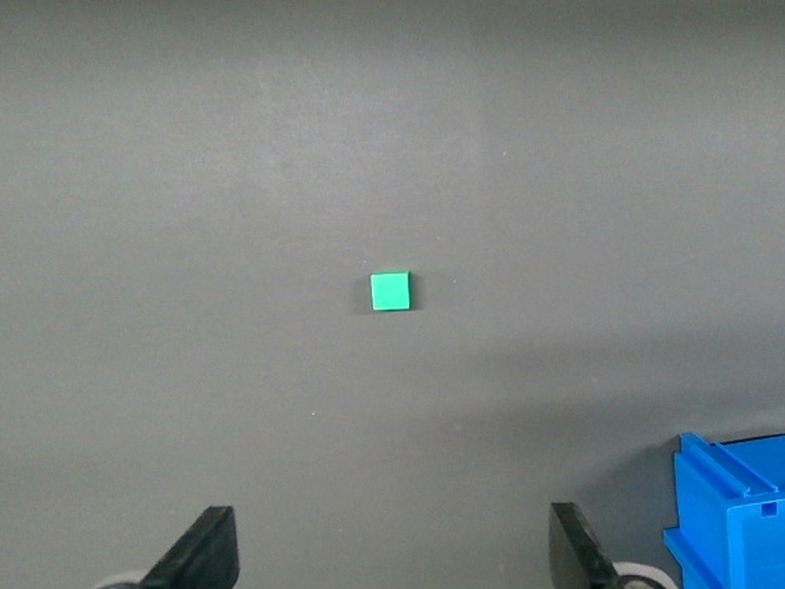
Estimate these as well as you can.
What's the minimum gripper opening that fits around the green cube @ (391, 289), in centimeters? 3.8 cm.
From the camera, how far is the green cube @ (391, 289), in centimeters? 55.1 cm.
